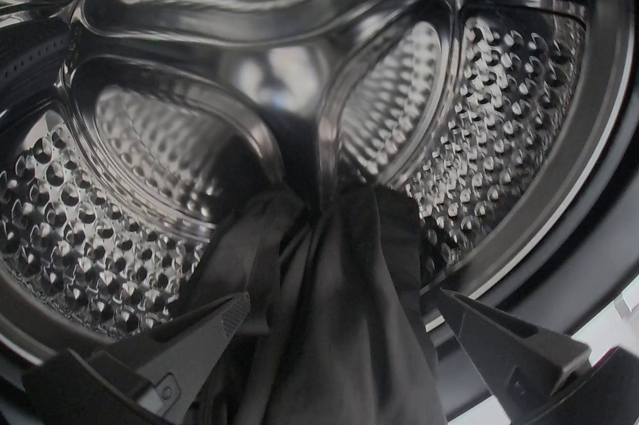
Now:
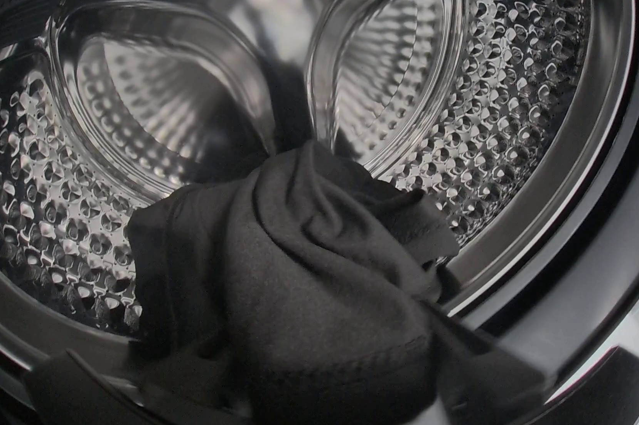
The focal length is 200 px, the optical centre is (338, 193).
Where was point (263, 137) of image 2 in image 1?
[274, 183]
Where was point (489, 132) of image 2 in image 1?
[475, 174]
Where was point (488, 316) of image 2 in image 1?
[448, 343]
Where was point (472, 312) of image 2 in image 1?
[436, 339]
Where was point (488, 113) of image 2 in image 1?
[476, 156]
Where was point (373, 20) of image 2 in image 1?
[372, 74]
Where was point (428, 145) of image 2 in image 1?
[420, 181]
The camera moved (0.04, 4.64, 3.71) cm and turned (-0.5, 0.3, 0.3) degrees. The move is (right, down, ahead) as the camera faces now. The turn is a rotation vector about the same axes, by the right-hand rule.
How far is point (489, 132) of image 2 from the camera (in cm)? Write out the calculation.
Match in image 1: (475, 174)
Lens distortion: too large to triangulate
Depth by eye ~ 20.3 cm
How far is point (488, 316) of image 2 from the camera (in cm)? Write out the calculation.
Match in image 1: (448, 343)
Lens distortion: too large to triangulate
Depth by eye ~ 8.7 cm
